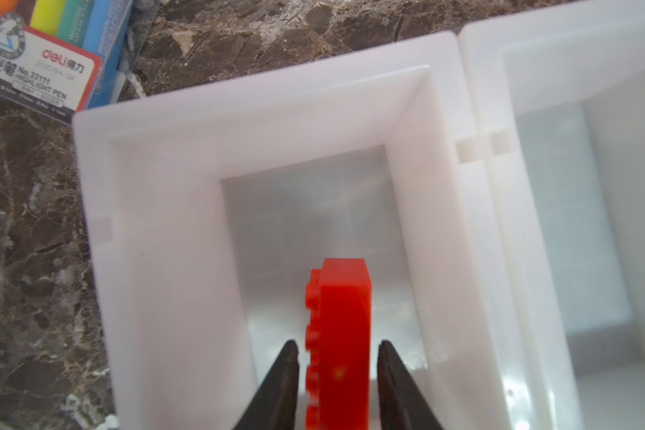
Measured at the fingertips, my distance to the red brick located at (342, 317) is 2 cm.
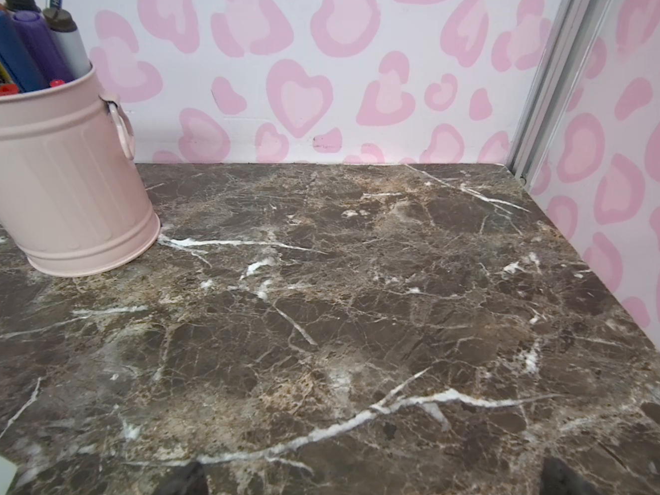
Measured at the fingertips, my distance to the pink pen cup is 25 cm.
